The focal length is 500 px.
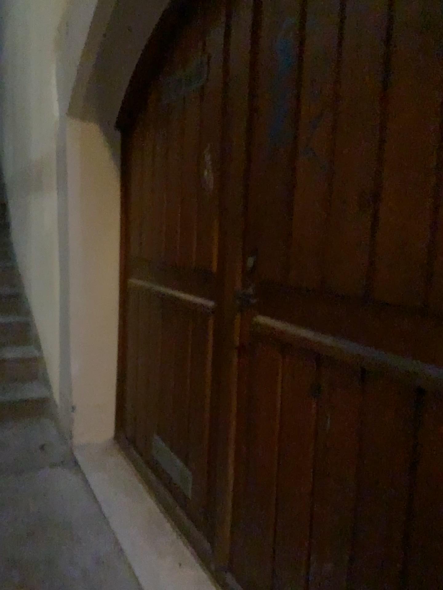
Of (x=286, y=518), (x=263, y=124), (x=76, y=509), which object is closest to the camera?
(x=286, y=518)

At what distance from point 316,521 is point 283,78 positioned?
1.16 m

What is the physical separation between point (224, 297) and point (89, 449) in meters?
1.47

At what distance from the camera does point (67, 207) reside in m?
2.57

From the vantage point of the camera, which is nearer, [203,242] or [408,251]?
[408,251]

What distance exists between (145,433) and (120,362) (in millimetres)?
497

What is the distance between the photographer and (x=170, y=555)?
5.94 ft

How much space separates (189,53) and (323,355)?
1285mm

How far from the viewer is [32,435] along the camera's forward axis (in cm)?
279

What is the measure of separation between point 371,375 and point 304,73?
768mm

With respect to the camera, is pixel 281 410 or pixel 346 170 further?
pixel 281 410

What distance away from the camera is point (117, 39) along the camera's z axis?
2.06m

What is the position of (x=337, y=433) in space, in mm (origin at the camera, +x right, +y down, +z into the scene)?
(273, 340, 1165)

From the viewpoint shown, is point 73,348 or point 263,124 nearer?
point 263,124

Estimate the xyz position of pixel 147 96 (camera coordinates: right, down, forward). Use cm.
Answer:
(-33, -87, 224)

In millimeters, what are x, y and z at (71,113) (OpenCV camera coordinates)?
(-711, -839, 2367)

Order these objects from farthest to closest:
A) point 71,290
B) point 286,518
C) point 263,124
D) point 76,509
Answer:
1. point 71,290
2. point 76,509
3. point 263,124
4. point 286,518

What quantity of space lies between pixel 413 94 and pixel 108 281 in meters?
1.90

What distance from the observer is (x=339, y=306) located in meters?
1.17

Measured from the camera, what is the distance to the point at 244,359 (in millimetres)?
1519

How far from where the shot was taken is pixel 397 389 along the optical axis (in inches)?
39.4

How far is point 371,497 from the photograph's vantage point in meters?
1.07

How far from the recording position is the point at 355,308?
3.68ft
